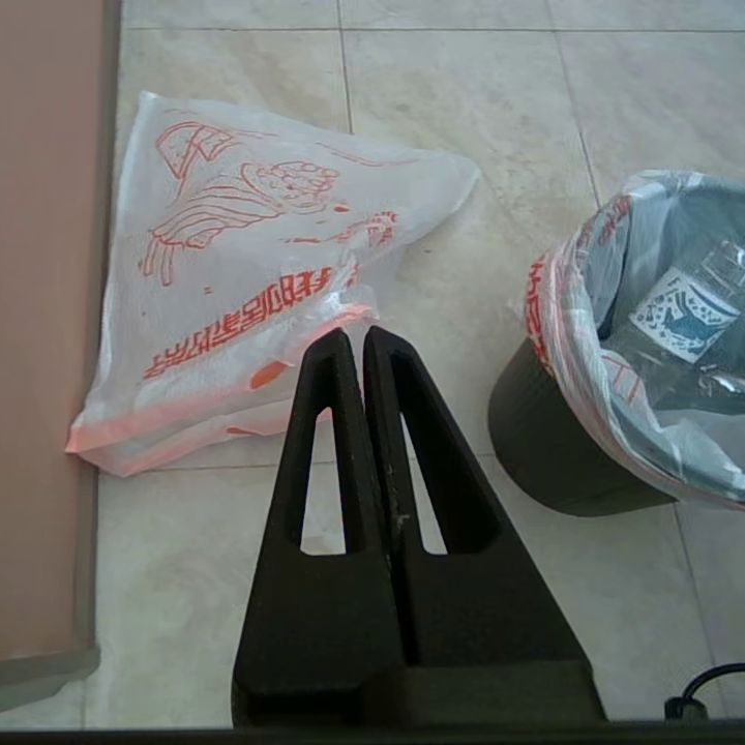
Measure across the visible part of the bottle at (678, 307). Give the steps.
True span ≈ 6.3 cm
Opposite edges: (654, 285), (715, 341)
Apparent span = √((715 - 654)² + (341 - 285)²) = 83 px
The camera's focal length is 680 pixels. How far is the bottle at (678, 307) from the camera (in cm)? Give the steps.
Depth = focal length × true span / apparent span = 680 × 6.3 / 83 = 51.6 cm
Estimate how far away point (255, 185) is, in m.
0.660
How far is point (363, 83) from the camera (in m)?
0.917
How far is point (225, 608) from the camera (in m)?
0.637
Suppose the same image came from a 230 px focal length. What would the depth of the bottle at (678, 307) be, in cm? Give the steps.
Depth = focal length × true span / apparent span = 230 × 6.3 / 83 = 17.5 cm
